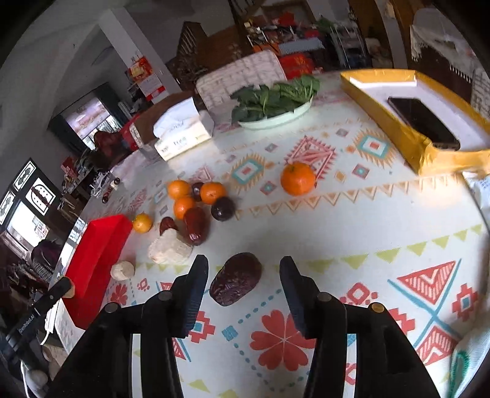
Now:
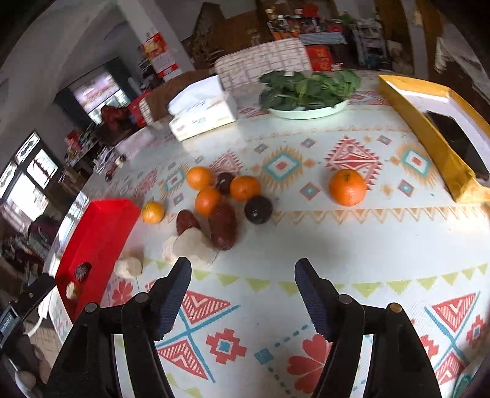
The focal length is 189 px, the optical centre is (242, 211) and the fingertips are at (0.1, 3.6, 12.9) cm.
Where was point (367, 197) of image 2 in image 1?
[320, 184]
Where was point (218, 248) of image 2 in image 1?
[192, 244]
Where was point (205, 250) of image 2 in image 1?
[183, 248]
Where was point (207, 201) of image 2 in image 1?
[183, 207]
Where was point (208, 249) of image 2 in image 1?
[185, 246]
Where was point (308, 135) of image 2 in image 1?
[271, 141]
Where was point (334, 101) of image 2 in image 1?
[293, 106]
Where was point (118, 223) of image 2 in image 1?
[113, 236]
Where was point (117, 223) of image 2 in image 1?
[113, 236]
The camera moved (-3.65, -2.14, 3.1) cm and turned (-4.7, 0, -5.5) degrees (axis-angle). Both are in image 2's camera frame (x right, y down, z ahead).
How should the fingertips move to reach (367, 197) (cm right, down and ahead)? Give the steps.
In image 1: (320, 184)
Lens distortion: too large to triangulate
Depth: about 15.7 cm
Right of the camera: about 12.5 cm
Down from the camera: about -1.5 cm
From the fingertips = (right, down, depth) - fingertips = (12.5, -1.5, 15.7) - (0.1, 3.6, 12.9) = (12.4, -5.1, 2.8) cm
Between the fingers? no
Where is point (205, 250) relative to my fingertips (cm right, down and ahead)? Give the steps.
In image 1: (183, 248)
Lens distortion: too large to triangulate
Depth: about 16.7 cm
Right of the camera: about -3.3 cm
Down from the camera: about 3.6 cm
From the fingertips = (right, down, depth) - fingertips = (-3.3, 3.6, 16.7) - (0.1, 3.6, 12.9) = (-3.4, 0.0, 3.8) cm
Between the fingers? no
